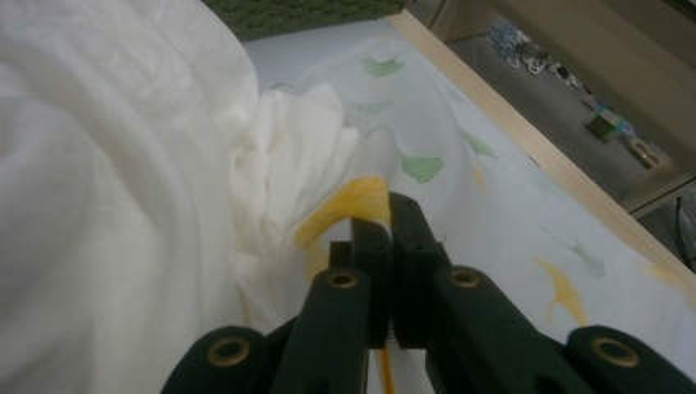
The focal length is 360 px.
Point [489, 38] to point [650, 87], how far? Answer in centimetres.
approx 108.1 cm
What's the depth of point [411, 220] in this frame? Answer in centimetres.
Depth: 9.1 cm.
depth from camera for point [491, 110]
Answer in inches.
About 17.1 in from the camera.
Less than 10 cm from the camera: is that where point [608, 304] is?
No.
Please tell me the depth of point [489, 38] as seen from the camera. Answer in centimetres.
Close to 217.5 cm.
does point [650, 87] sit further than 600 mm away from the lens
Yes.
